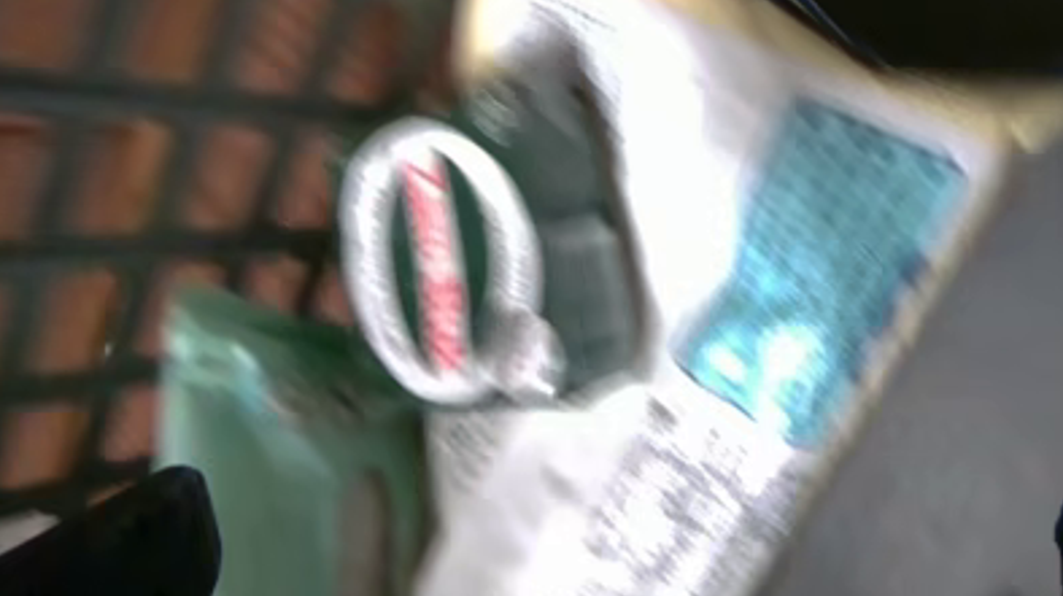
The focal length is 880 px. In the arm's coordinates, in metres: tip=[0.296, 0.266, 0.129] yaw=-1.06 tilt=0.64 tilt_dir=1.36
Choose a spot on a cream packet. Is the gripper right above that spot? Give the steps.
Cream packet: at (799, 265)
Where the gripper would land: (819, 382)
Error right in the image ≈ -0.003 m
Error up in the image ≈ 0.021 m
Image right, in the arm's axes = (cos(yaw), sin(yaw)) = (cos(-1.06), sin(-1.06)) = (0.489, -0.872)
Image up, in the arm's axes = (-sin(yaw), cos(yaw)) = (0.872, 0.489)
Move = error right × image right + error up × image up = -0.003 × (0.489, -0.872) + 0.021 × (0.872, 0.489) = (0.017, 0.013) m
New position = tip + move = (0.296, 0.266) + (0.017, 0.013) = (0.313, 0.279) m
Distance to move = √(0.017² + 0.013²) = 0.021 m
Lined up (within 0.02 m)? 0.021 ≥ 0.02, so no
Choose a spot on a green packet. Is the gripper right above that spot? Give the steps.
Green packet: at (287, 465)
Where the gripper would land: (819, 382)
Error right in the image ≈ -0.111 m
Error up in the image ≈ -0.028 m
Image right, in the arm's axes = (cos(yaw), sin(yaw)) = (cos(-1.06), sin(-1.06)) = (0.489, -0.872)
Image up, in the arm's axes = (-sin(yaw), cos(yaw)) = (0.872, 0.489)
Move = error right × image right + error up × image up = -0.111 × (0.489, -0.872) + (-0.028) × (0.872, 0.489) = (-0.079, 0.083) m
New position = tip + move = (0.296, 0.266) + (-0.079, 0.083) = (0.217, 0.349) m
Distance to move = √((-0.079)² + 0.083²) = 0.115 m
Lined up (within 0.02 m)? 0.115 ≥ 0.02, so no
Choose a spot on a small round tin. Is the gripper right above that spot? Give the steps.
Small round tin: at (441, 257)
Where the gripper would land: (819, 382)
Error right in the image ≈ -0.077 m
Error up in the image ≈ 0.019 m
Image right, in the arm's axes = (cos(yaw), sin(yaw)) = (cos(-1.06), sin(-1.06)) = (0.489, -0.872)
Image up, in the arm's axes = (-sin(yaw), cos(yaw)) = (0.872, 0.489)
Move = error right × image right + error up × image up = -0.077 × (0.489, -0.872) + 0.019 × (0.872, 0.489) = (-0.021, 0.076) m
New position = tip + move = (0.296, 0.266) + (-0.021, 0.076) = (0.275, 0.342) m
Distance to move = √((-0.021)² + 0.076²) = 0.079 m
Lined up (within 0.02 m)? 0.079 ≥ 0.02, so no
